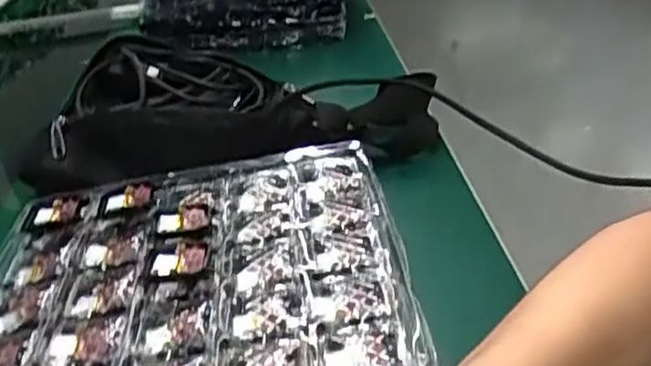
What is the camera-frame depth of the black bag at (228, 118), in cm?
63.9
